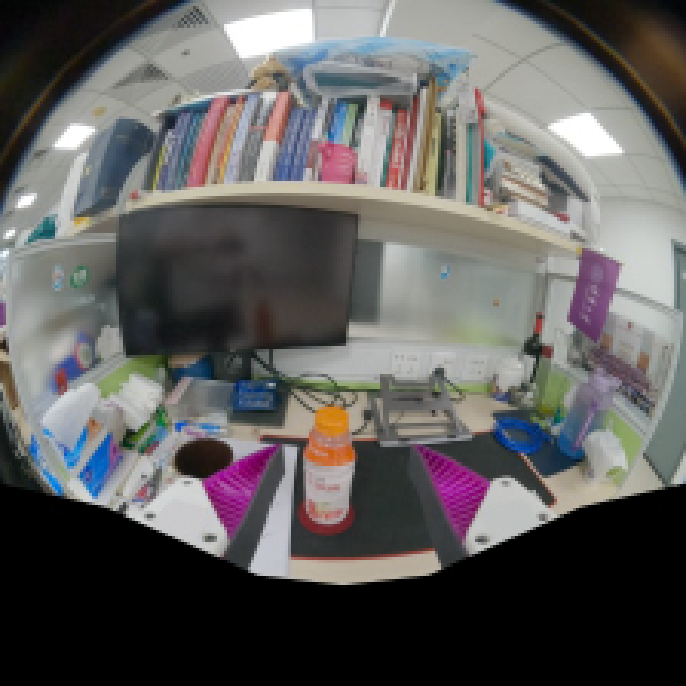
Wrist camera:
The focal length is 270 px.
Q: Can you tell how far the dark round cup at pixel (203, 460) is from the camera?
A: 13.2 inches.
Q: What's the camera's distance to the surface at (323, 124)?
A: 15.6 inches.
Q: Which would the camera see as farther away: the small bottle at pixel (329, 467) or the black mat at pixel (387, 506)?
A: The black mat.
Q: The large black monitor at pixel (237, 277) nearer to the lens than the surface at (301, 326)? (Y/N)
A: Y.
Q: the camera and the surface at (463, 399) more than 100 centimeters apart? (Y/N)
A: N.
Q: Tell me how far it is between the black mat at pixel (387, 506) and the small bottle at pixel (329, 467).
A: 8.1 inches.
